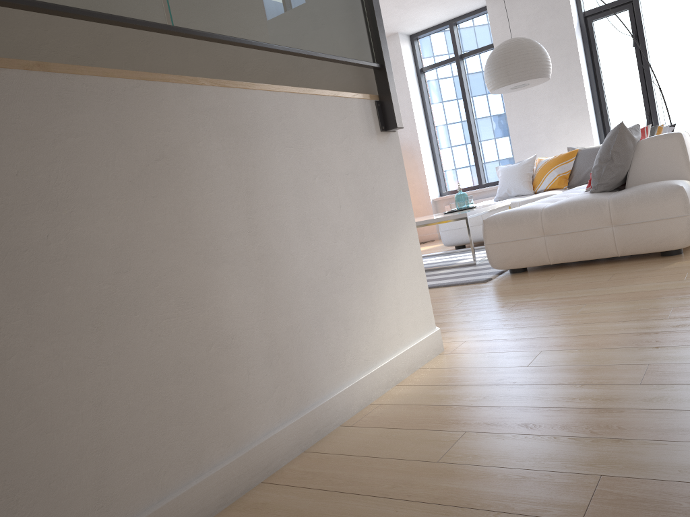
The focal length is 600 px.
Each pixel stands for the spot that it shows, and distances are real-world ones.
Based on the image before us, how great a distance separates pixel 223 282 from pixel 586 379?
3.65 feet

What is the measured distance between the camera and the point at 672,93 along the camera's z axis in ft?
23.5

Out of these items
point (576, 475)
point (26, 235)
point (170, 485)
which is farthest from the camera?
point (170, 485)

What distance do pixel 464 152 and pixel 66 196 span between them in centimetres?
797

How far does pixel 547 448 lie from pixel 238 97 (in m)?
1.21

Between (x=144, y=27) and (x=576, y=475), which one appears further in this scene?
(x=144, y=27)

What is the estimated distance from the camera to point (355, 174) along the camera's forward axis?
6.90 ft

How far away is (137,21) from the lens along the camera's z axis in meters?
1.36

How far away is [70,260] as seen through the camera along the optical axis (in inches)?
47.4

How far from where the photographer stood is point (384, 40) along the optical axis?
7.49 ft

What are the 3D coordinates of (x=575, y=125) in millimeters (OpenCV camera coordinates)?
(2849, -1643, 7378)

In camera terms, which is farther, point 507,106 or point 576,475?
point 507,106

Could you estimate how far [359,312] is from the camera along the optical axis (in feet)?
6.61

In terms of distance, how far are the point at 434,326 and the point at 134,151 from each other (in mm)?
1469

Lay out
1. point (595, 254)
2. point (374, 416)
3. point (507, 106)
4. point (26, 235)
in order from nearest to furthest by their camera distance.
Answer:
1. point (26, 235)
2. point (374, 416)
3. point (595, 254)
4. point (507, 106)

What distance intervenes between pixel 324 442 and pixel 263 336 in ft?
1.21

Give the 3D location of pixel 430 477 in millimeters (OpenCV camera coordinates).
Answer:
(196, 503, 1371)

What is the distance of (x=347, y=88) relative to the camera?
92.7 inches

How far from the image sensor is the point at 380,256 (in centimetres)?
217

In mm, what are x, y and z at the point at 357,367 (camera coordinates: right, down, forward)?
(41, 360, 1967)

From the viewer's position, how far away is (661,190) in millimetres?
3461

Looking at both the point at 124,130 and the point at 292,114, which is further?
the point at 292,114

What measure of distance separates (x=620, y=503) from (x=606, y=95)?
745cm
